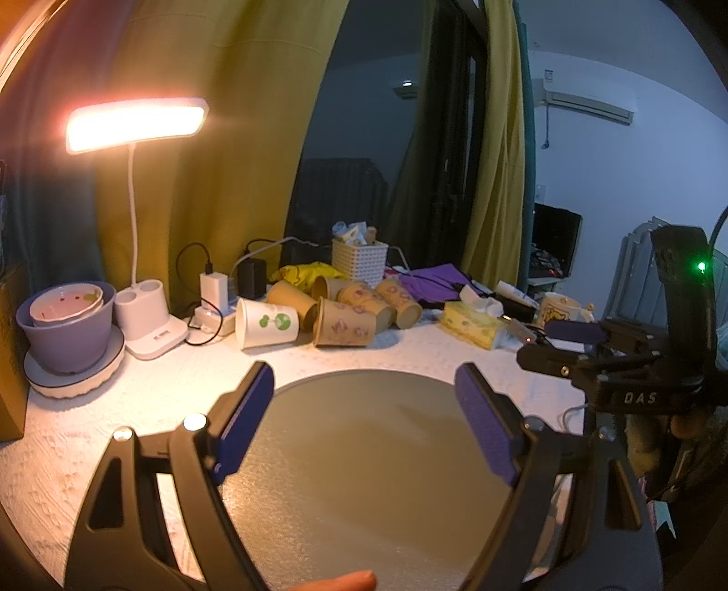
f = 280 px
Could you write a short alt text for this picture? A black gripper reaches over a lamp-lit table with a round grey surface, and household items are gathered along the back.
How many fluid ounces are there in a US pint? There are 16 US fluid ounces in a US pint.
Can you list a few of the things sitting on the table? Lamp, paper cups, stacked bowls, white basket, tissue pack
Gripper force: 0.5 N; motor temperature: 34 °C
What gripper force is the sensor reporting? 0.5 N
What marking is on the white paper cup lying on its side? It has a green printed design on its side.
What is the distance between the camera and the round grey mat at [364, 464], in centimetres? 22.6 centimetres.
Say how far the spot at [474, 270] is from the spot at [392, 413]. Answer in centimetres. 109.3 centimetres.
